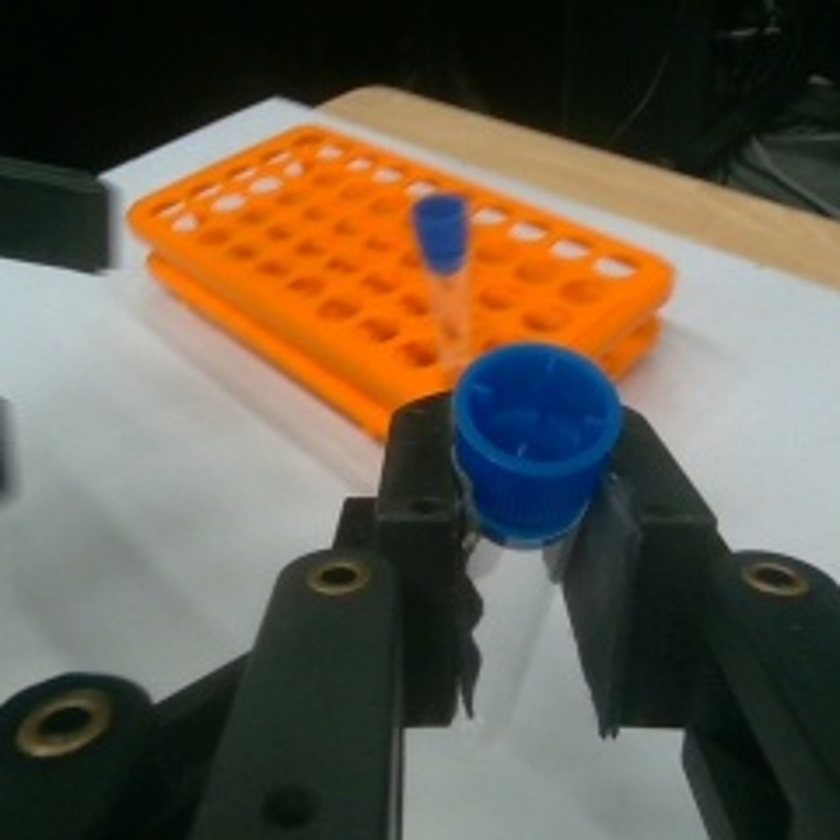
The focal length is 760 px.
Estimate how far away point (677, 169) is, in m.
1.615
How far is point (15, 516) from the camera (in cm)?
29.9
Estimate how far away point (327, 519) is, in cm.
28.4
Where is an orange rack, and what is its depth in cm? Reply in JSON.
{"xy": [281, 236], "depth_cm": 35.7}
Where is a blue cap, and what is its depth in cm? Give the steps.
Position in the image: (537, 411)
Opposite edges: (537, 344), (537, 544)
Span in pixels = 544 - 344 = 200 px
True span ≈ 2.2 cm
Depth = focal length · true span / span in pixels = 760 · 2.2 / 200 = 8.4 cm
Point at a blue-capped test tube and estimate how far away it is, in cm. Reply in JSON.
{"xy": [439, 211], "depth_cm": 21.4}
